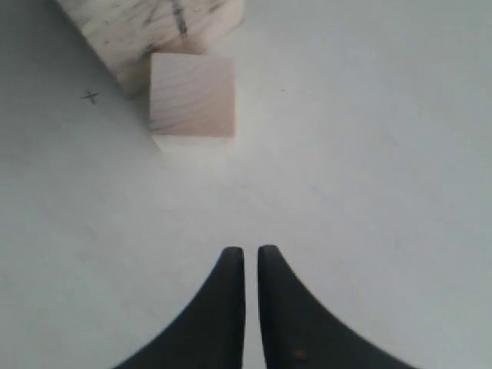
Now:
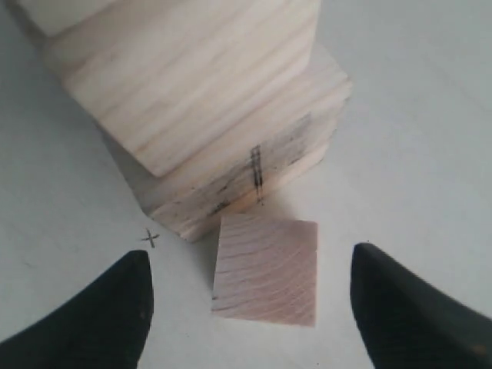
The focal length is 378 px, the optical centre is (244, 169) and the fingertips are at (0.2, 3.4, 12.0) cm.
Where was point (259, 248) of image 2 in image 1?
[187, 80]
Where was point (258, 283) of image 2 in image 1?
[187, 108]
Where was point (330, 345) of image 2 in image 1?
[252, 169]
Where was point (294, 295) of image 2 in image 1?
[217, 115]
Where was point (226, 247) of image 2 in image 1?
[158, 80]
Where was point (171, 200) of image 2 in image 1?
[99, 17]
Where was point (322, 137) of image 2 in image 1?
out of view
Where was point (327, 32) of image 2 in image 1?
out of view
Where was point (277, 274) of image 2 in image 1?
[202, 100]
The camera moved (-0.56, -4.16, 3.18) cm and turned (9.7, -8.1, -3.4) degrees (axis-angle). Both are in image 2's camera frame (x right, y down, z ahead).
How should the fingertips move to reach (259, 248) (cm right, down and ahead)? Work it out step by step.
Same point in image 1: (187, 80)
Lens distortion: small
Without the rotation = (187, 80) rotated by (-9.7, 8.1, 3.4) degrees = (245, 145)
Disparity in y = 145 - 248 = -103 px
Pixels from centre = 145 - 169 = -24 px
Depth = (focal length × move down - pixels from centre × move ahead) / disparity = (378 × (-4.16) - (-24) × 3.18) / (-103) = (-1572.48 - (-76.32)) / (-103) = -1496.16 / (-103) = 14.5 cm
Right of the camera = (x - centre x) × depth / focal length = (259 - 244) × 14.5 / 378 = 0.6 cm
Down from the camera = (y - centre y) × depth / focal length = (248 - 169) × 14.5 / 378 = 3.0 cm
From the fingertips = (right, down, depth) - fingertips = (0.6, 3.0, 14.5) - (0.2, 3.4, 12.0) = (0.4, -0.4, 2.5) cm
Between the fingers? no
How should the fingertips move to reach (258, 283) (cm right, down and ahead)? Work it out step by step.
Same point in image 1: (187, 108)
Lens distortion: small
Without the rotation = (187, 108) rotated by (-9.7, 8.1, 3.4) degrees = (243, 171)
Disparity in y = 171 - 283 = -112 px
Pixels from centre = 171 - 169 = 2 px
Depth = (focal length × move down - pixels from centre × move ahead) / disparity = (378 × (-4.16) - 2 × 3.18) / (-112) = (-1572.48 - 6.36) / (-112) = -1578.84 / (-112) = 14.1 cm
Right of the camera = (x - centre x) × depth / focal length = (258 - 244) × 14.1 / 378 = 0.5 cm
Down from the camera = (y - centre y) × depth / focal length = (283 - 169) × 14.1 / 378 = 4.3 cm
From the fingertips = (right, down, depth) - fingertips = (0.5, 4.3, 14.1) - (0.2, 3.4, 12.0) = (0.3, 0.9, 2.1) cm
Between the fingers? no
